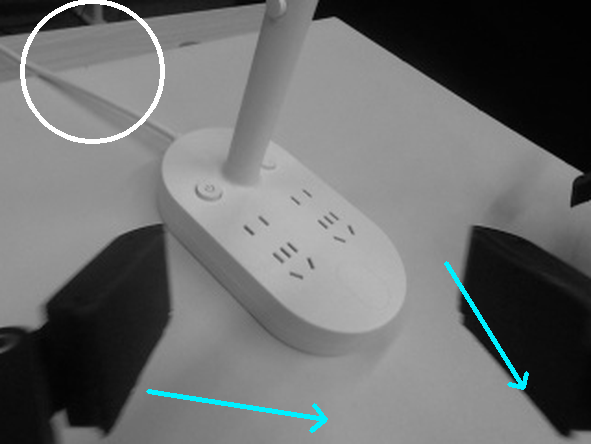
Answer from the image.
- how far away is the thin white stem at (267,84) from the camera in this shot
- About 20.5cm.
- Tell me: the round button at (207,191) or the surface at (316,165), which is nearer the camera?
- The round button at (207,191).
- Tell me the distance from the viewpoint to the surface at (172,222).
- About 24.4cm.
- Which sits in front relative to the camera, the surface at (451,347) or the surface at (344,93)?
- The surface at (451,347).
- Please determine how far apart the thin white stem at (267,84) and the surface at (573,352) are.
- About 17.6cm.
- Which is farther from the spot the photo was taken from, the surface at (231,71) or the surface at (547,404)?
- The surface at (231,71).
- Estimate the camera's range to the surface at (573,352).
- About 6.8cm.
